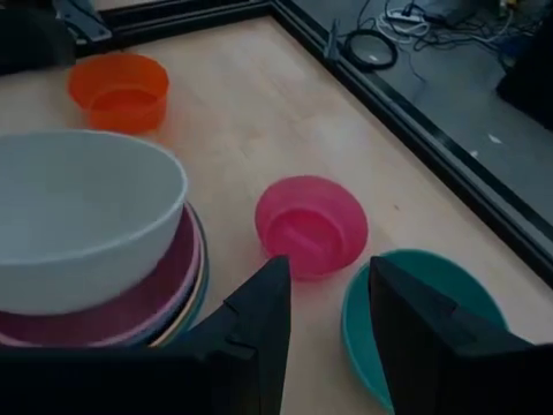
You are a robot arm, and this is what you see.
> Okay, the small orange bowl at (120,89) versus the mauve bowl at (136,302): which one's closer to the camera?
mauve bowl
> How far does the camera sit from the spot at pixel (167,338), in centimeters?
26.4
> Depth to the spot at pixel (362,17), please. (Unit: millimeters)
2199
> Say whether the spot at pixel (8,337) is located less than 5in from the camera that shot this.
No
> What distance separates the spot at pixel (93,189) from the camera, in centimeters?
27.8
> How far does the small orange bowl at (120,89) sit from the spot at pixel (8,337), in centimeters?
38.4
